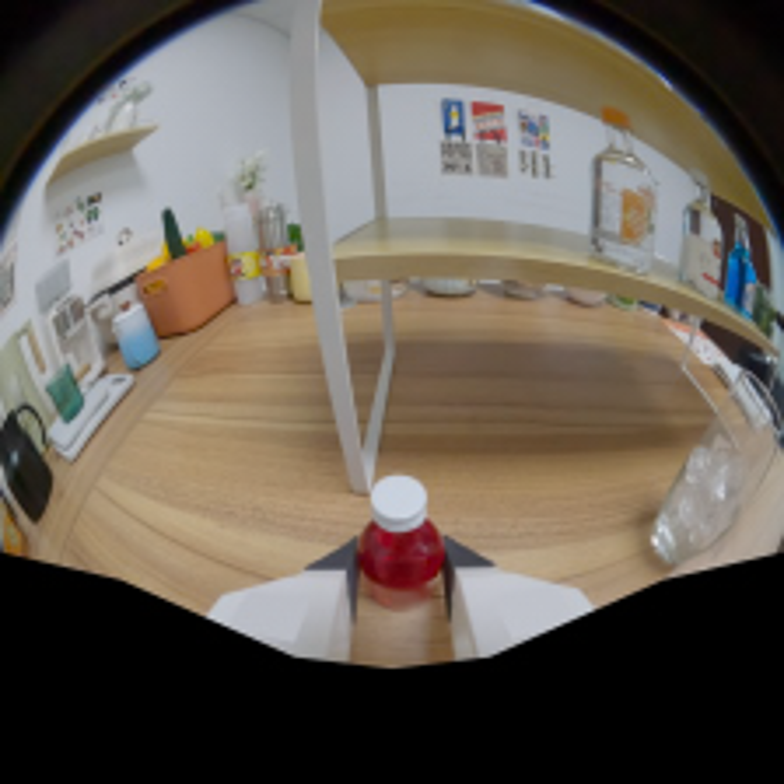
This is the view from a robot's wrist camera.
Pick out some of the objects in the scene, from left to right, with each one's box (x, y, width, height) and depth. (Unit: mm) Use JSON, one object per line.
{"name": "orange storage basket", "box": [136, 242, 98, 94], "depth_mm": 439}
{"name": "clear plastic bottle", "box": [224, 203, 42, 101], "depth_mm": 476}

